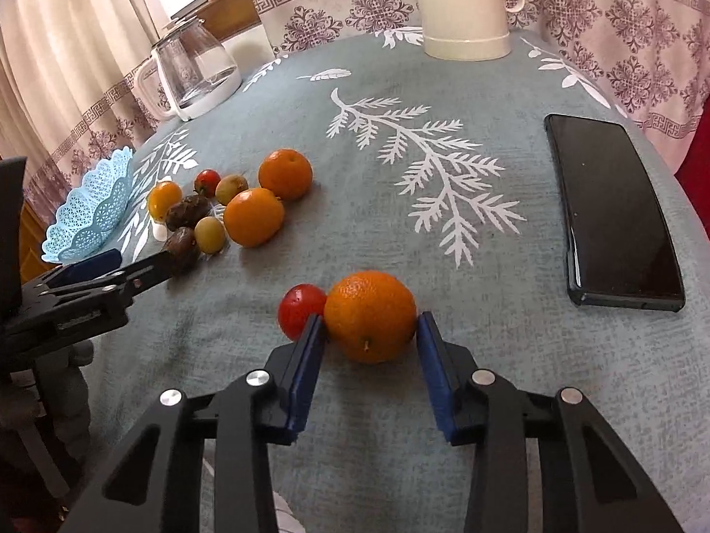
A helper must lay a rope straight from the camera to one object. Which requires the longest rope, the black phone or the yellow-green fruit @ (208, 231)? The yellow-green fruit
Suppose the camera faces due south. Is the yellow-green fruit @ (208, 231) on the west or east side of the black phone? East
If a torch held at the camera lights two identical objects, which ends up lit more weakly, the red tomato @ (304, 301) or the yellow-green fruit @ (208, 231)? The yellow-green fruit
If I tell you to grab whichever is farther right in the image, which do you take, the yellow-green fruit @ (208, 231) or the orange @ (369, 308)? The orange
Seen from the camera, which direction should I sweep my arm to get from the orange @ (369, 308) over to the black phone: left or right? Right
